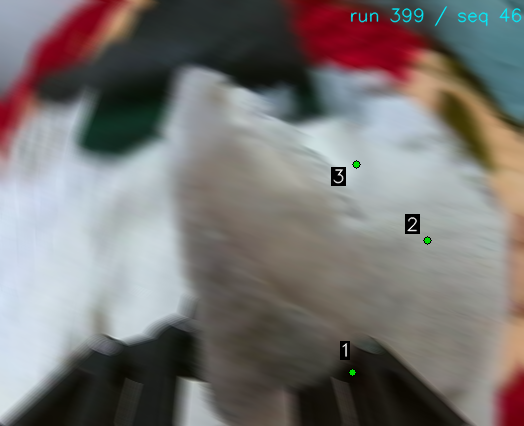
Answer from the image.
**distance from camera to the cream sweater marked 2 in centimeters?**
16.5 cm

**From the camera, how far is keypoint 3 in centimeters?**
18.8 cm

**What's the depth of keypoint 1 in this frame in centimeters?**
6.5 cm

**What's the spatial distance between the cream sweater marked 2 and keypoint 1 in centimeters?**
14.1 cm

